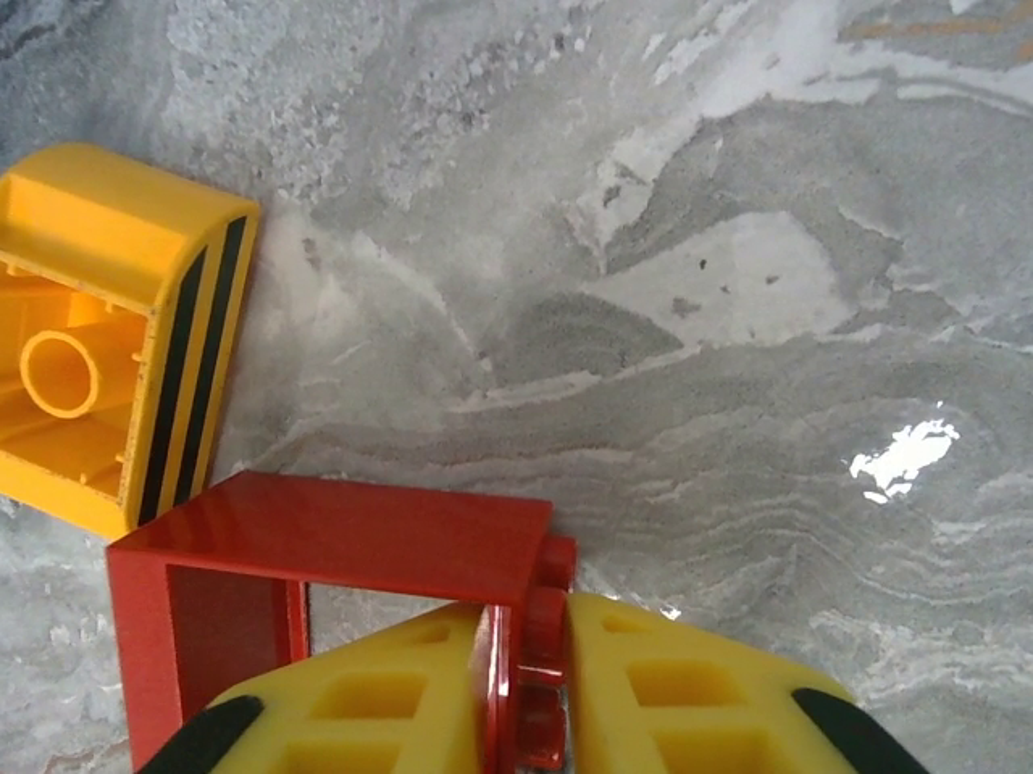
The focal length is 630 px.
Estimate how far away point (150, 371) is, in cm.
8.8
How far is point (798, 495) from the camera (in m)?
0.098
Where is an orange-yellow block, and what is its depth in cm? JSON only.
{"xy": [126, 257], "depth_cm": 8.7}
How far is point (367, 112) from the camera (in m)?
0.098
